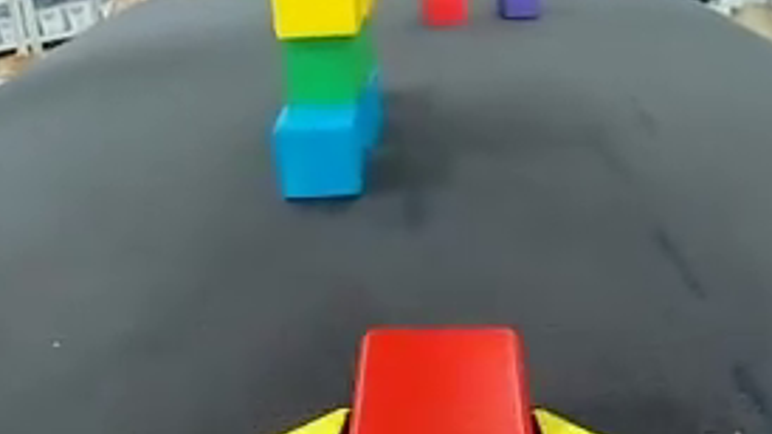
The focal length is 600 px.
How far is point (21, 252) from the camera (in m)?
0.188
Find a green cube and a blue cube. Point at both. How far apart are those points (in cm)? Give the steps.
Green cube: pixel (322, 69), depth ≈ 21.7 cm
Blue cube: pixel (316, 139), depth ≈ 21.1 cm
Offset in the image plane ≈ 2.8 cm
Depth offset = 21.7 - 21.1 = 0.6 cm
Distance = √(offset in the image plane² + depth offset²) = √(2.8² + 0.6²) = 2.9 cm
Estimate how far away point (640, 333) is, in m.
0.155
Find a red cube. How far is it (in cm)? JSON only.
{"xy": [440, 418], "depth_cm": 8.9}
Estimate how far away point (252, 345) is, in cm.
15.3
